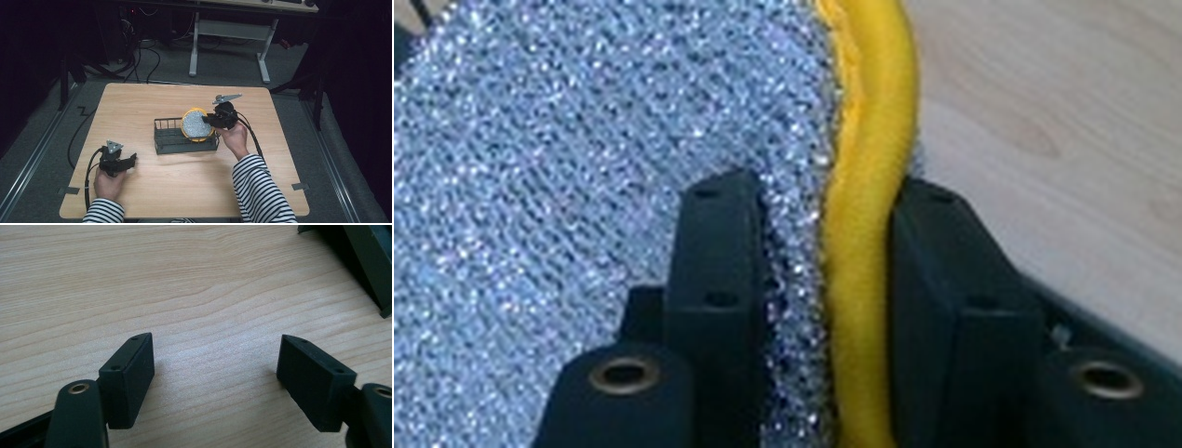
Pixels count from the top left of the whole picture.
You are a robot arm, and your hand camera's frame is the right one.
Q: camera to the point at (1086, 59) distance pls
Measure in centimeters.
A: 27.1
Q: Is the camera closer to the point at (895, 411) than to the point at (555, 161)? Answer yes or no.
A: Yes.
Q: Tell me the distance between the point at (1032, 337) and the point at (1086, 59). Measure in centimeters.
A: 21.7
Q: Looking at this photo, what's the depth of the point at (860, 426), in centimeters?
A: 9.3
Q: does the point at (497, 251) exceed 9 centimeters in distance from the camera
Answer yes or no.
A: Yes.
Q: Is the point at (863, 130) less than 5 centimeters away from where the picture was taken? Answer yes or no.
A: No.
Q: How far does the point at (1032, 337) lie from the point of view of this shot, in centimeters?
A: 7.6
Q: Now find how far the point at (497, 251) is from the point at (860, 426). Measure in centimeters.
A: 6.3
